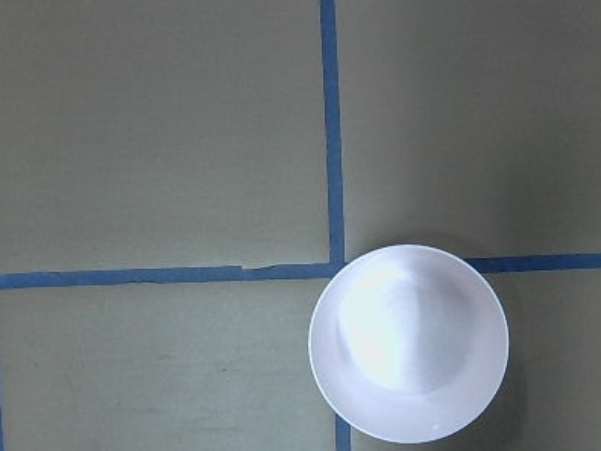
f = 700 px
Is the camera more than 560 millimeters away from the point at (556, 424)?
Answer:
no
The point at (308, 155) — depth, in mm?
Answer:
457 millimeters
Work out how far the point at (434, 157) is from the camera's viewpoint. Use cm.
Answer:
44.5 centimeters
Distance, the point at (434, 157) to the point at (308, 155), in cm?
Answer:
8.1 centimeters
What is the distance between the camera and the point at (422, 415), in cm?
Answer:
43.0 centimeters
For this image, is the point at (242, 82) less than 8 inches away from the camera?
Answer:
no
